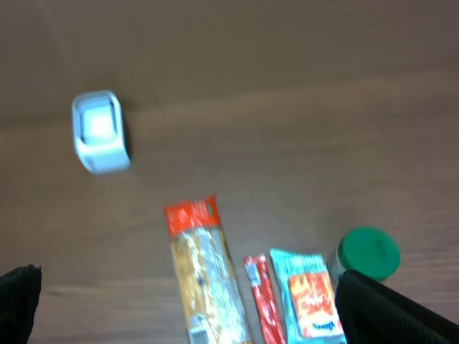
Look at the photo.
[request] What is the distance that the fingertips are from the green-lidded jar (cm)?
[reply] The straight-line distance between the gripper tips and the green-lidded jar is 37 cm.
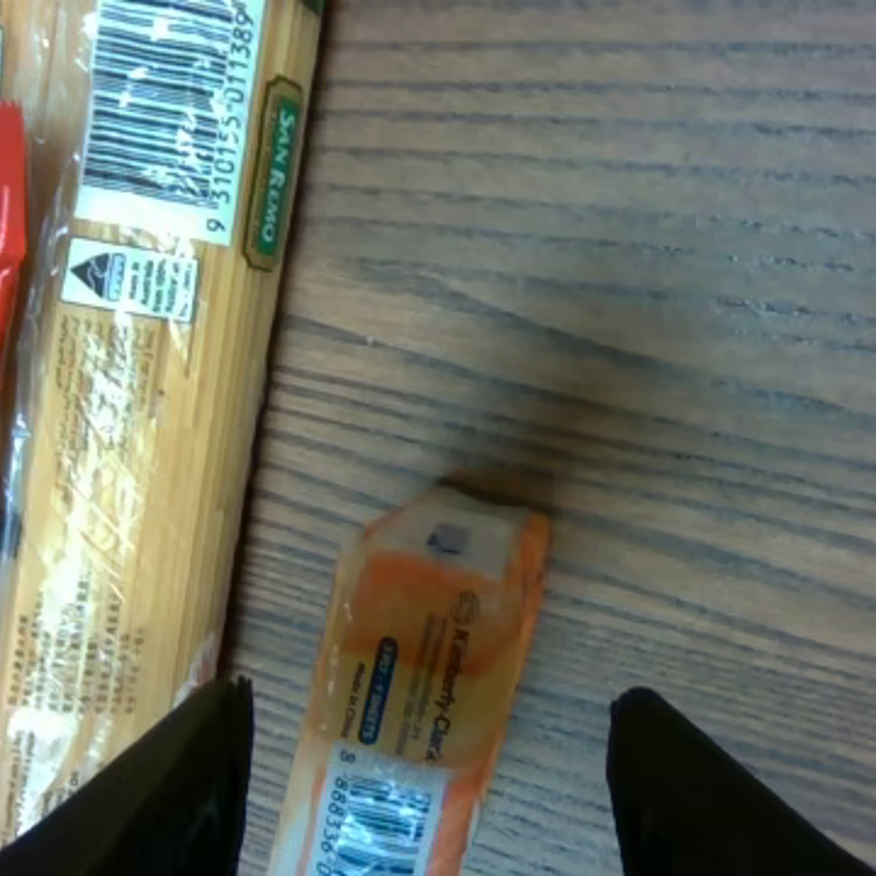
[request] What is the distance that the fingertips are from the orange packet near (439, 575) (cm)?
[reply] The straight-line distance between the gripper tips and the orange packet near (439, 575) is 2 cm.
